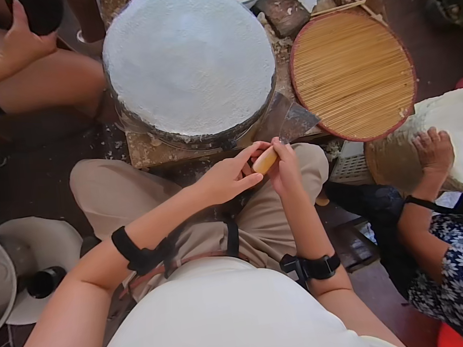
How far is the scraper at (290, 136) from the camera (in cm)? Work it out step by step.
Endpoints: (305, 108), (262, 175)
Real span ≈ 15.9 cm
Apparent span = √((305 − 262)² + (175 − 108)²) = 80 px
Focal length ≈ 200 px
Depth = focal length × real span / apparent span = 200 × 15.9 / 80 = 39.8 cm
